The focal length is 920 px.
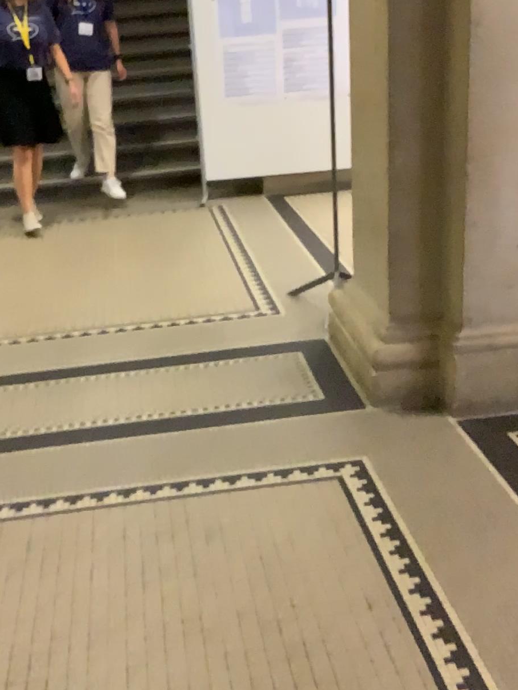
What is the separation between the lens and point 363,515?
8.47 feet

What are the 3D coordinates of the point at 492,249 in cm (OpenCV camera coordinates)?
(74, -30, 297)

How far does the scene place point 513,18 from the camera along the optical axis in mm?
2715

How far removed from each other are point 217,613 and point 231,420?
108cm

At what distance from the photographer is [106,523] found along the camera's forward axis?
2611 mm

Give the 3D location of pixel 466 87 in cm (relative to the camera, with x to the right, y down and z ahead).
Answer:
(62, -77, 277)

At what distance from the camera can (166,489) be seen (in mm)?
2795

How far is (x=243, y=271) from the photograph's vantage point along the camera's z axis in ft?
15.7

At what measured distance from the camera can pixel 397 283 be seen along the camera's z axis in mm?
3192

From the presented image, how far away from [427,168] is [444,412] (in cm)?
82

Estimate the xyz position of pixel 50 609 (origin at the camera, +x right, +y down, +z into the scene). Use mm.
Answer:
(-510, 648, 2247)

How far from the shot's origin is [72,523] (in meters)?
2.62

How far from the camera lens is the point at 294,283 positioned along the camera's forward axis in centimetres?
457

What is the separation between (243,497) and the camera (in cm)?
271

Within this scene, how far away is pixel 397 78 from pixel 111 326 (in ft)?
5.87
